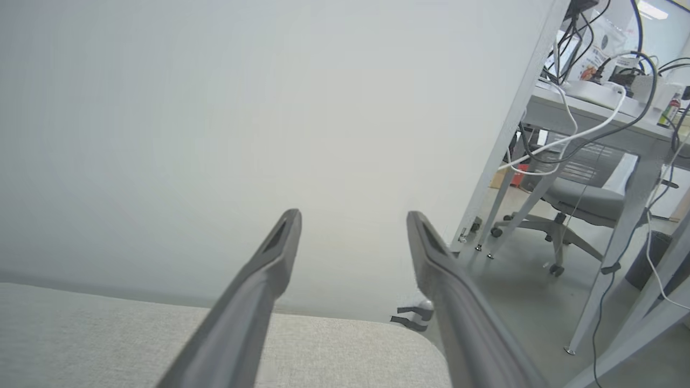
Prompt: depth of the spot at (415, 136)
Response: 48.0 cm

Prompt: What is the depth value of the spot at (340, 299)?
Response: 62.8 cm

Prompt: Roughly how much farther back than the spot at (331, 153) is the spot at (190, 291)?
Response: 10.4 cm

Prompt: How far away does the office chair at (571, 200) sit from the point where this was shot?
Response: 132.3 cm

Prompt: camera to the spot at (328, 153) distance pls
Response: 48.4 cm

Prompt: Camera distance of the spot at (174, 132)?
Response: 45.0 cm

Prompt: What distance separates the spot at (190, 291) from the office chair at (571, 200)?
Response: 169.5 cm

